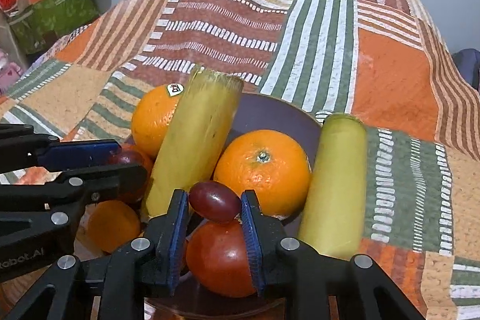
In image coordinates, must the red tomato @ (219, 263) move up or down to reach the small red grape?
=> up
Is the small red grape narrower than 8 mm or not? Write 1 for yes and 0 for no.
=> 0
